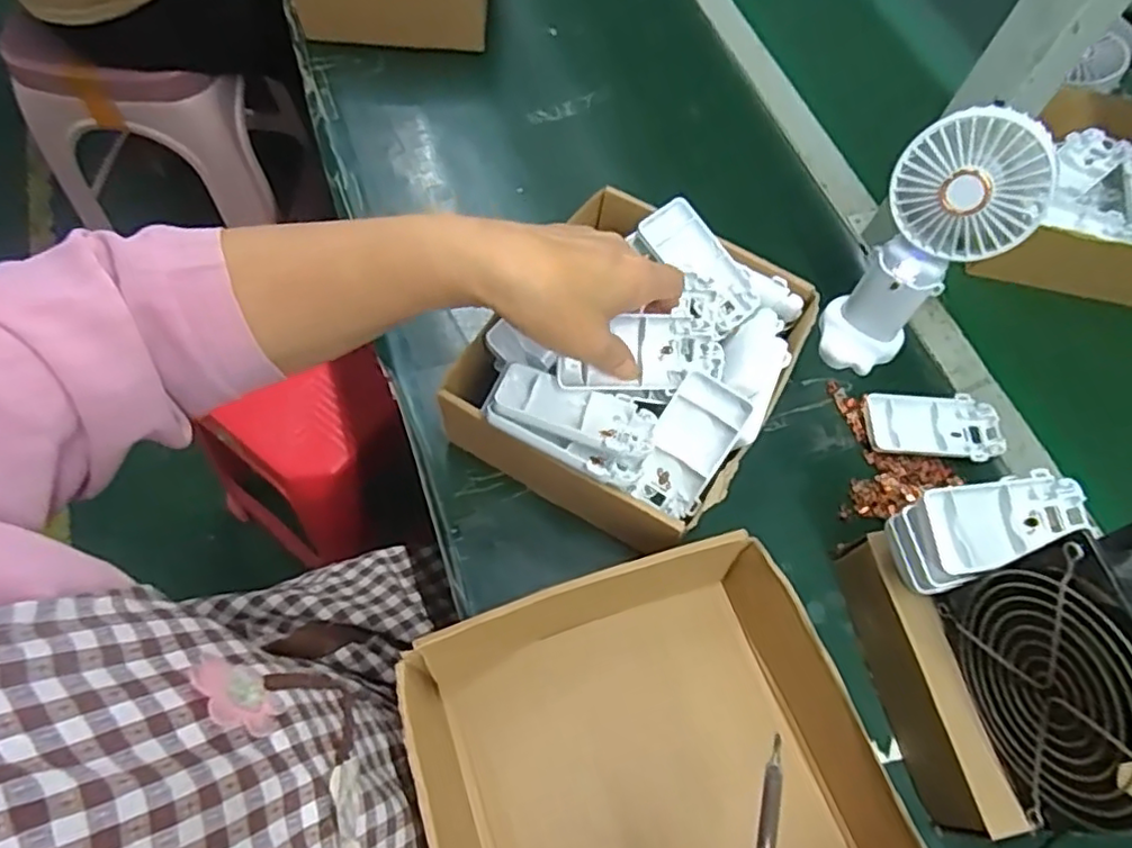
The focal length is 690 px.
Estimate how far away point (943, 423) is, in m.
0.494
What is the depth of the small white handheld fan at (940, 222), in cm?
45.9
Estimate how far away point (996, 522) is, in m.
0.367
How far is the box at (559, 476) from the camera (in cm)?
46.3
